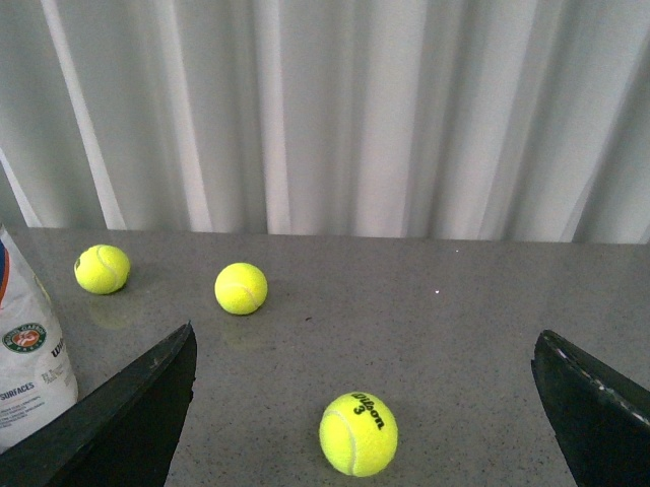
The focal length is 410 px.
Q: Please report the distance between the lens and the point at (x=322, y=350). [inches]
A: 18.9
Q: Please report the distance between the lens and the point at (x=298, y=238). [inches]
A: 28.1
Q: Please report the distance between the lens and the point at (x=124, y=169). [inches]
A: 26.5
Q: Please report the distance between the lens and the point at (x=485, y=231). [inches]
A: 28.6
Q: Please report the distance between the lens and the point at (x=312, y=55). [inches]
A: 22.5
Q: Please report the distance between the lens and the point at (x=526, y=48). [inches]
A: 22.1
